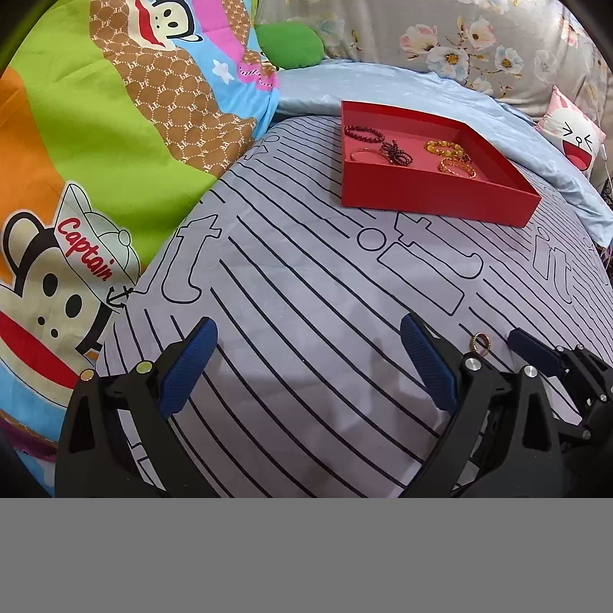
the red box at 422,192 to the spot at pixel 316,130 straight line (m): 0.23
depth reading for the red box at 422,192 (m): 0.19
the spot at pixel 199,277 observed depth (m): 0.17
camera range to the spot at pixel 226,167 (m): 0.30
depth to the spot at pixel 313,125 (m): 0.37
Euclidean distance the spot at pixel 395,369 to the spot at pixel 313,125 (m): 0.38
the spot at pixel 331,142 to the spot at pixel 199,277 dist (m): 0.26
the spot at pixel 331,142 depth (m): 0.32
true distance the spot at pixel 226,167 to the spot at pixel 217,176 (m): 0.02
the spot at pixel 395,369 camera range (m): 0.12
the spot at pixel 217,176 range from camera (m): 0.28
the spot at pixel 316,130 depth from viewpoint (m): 0.36
